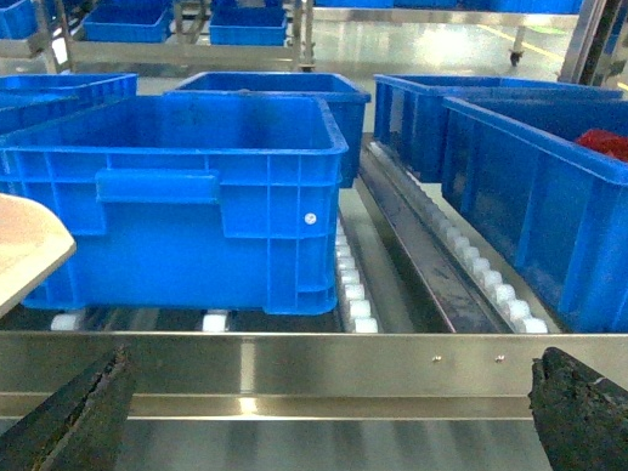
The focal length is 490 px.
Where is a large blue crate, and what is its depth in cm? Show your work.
Position in the image: (194, 200)
Edge pixels: (32, 198), (336, 206)
Size in pixels = √((336 - 32)² + (206 - 198)²) = 304 px
Actual size ≈ 26.9 cm
Depth = focal length × actual size / size in pixels = 490 × 26.9 / 304 = 43.4 cm
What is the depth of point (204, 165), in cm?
40.6
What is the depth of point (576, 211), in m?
0.46
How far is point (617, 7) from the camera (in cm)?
98.2
